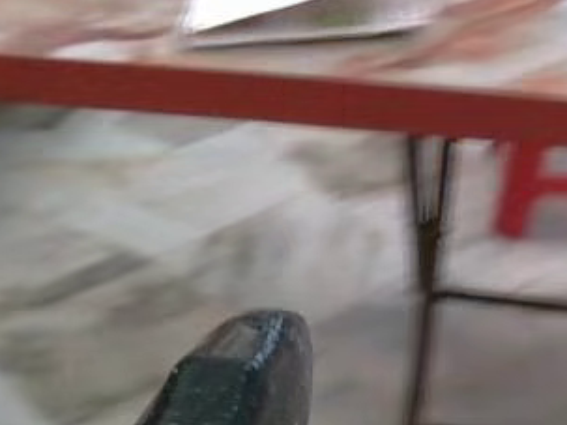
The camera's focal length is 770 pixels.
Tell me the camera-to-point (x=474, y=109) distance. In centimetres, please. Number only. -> 25.1
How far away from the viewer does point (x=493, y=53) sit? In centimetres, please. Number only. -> 26.7
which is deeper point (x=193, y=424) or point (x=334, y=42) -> point (x=334, y=42)
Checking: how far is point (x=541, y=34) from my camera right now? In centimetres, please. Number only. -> 28.0
